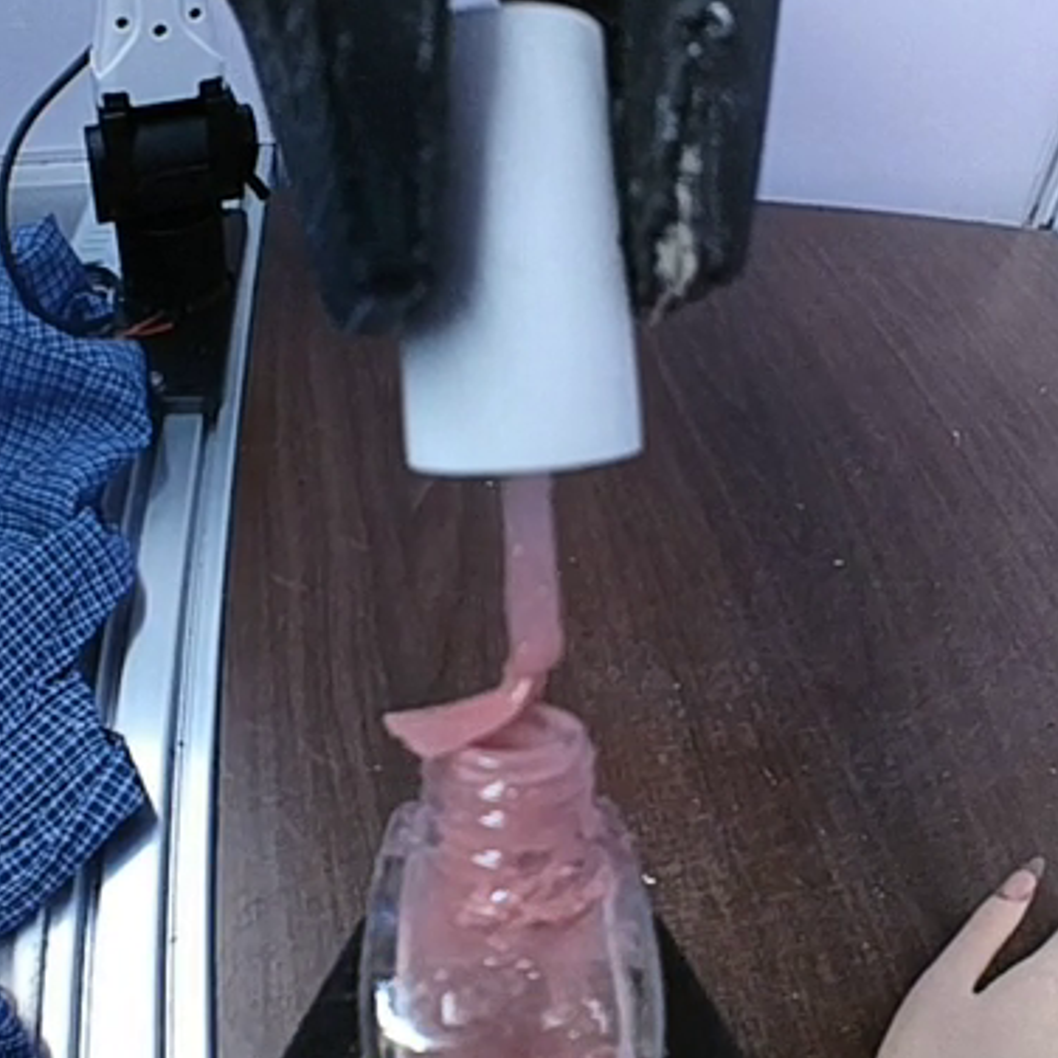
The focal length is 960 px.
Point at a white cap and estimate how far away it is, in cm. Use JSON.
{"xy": [519, 358], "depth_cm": 5.7}
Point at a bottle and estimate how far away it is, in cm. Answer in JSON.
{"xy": [513, 1000], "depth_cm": 5.9}
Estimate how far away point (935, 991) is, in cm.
27.2
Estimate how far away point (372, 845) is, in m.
0.323
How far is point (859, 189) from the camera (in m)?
0.791
